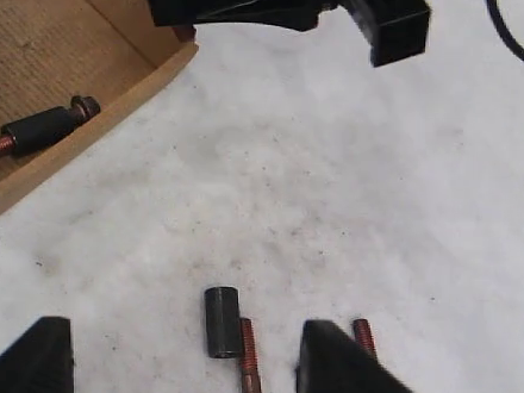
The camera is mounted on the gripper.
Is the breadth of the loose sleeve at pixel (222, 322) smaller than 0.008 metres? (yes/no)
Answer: No.
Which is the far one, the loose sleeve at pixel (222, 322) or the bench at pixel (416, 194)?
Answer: The bench.
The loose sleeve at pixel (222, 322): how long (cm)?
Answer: 3.5 centimetres.
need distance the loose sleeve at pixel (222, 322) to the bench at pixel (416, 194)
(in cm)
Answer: 18.8 centimetres.
